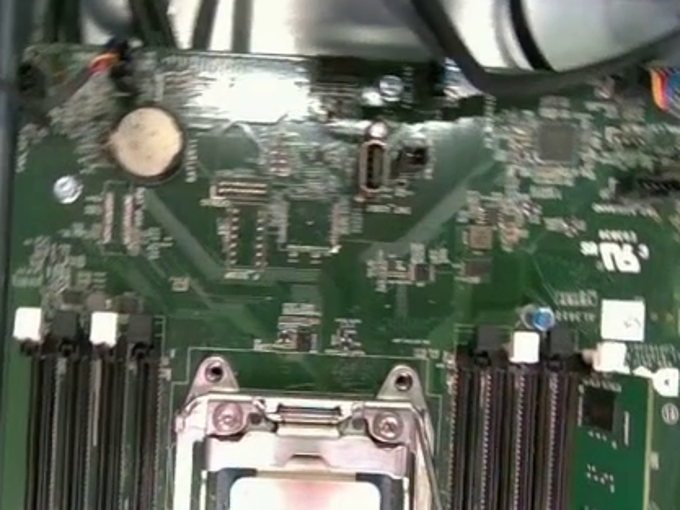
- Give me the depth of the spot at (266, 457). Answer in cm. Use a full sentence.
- Seen from the camera, the spot at (266, 457) lies at a depth of 18.0 cm.
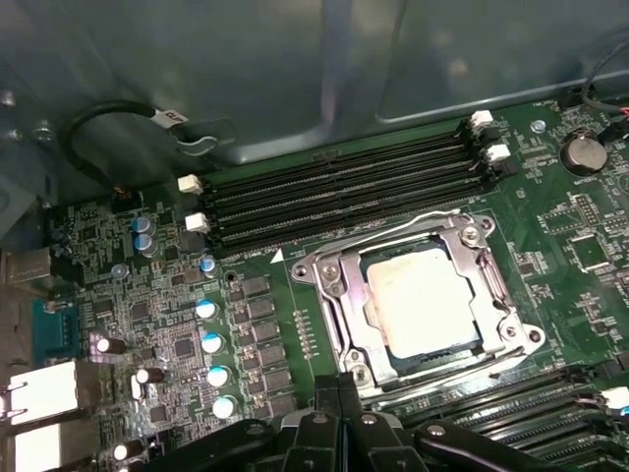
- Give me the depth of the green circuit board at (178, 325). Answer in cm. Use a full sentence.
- Seen from the camera, the green circuit board at (178, 325) lies at a depth of 17.4 cm.
